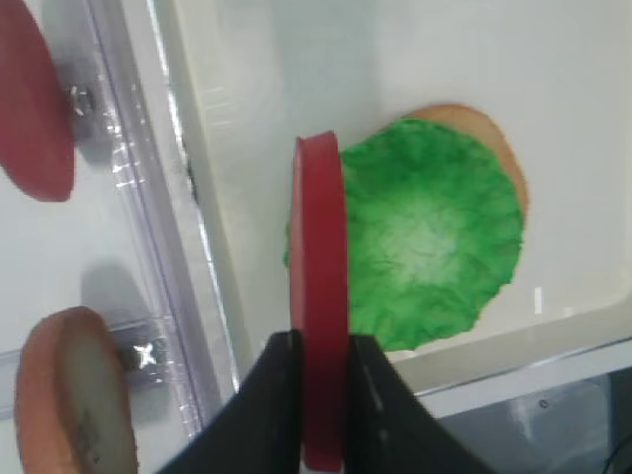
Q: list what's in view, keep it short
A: red slice-like pieces, green lettuce-like leaf, tan bun-like pieces, off-white tray, clear dividers, dark gripper fingers
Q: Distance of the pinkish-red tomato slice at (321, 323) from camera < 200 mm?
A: yes
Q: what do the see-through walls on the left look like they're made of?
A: clear plastic
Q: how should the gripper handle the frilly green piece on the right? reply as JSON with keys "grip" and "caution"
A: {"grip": "light pinch near the edge", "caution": "thin and floppy-looking, avoid crushing it or dragging what's underneath"}
